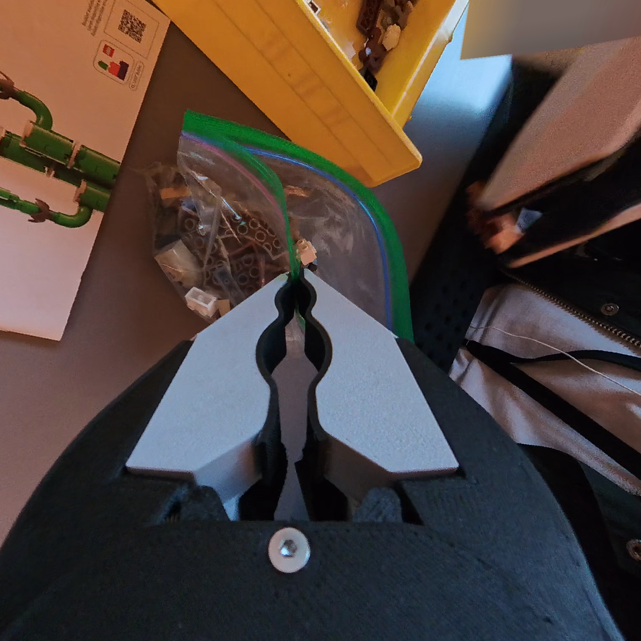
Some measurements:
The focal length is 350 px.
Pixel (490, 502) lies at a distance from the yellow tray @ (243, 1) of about 8.4 in.
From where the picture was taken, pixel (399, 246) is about 6.3 in away.
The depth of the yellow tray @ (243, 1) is 6.1 in.
